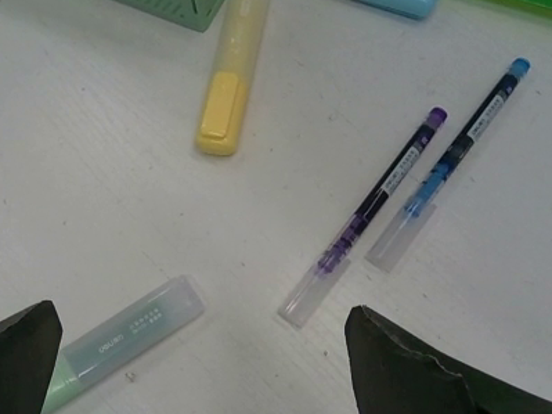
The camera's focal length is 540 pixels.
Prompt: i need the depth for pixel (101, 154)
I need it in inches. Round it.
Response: 12 in

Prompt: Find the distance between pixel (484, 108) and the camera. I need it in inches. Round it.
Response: 12 in

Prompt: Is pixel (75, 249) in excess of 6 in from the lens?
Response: yep

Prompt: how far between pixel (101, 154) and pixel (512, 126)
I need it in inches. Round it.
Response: 9 in

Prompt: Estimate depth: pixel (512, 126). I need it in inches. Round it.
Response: 12 in

